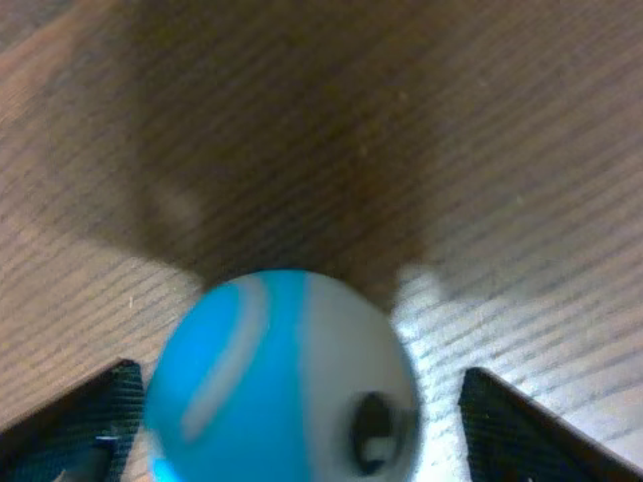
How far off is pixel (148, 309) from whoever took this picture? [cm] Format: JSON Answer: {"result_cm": 12.7}
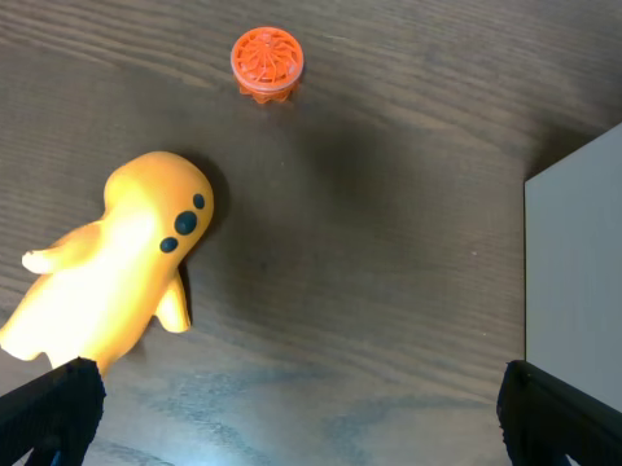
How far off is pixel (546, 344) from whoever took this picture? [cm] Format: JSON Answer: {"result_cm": 27.1}
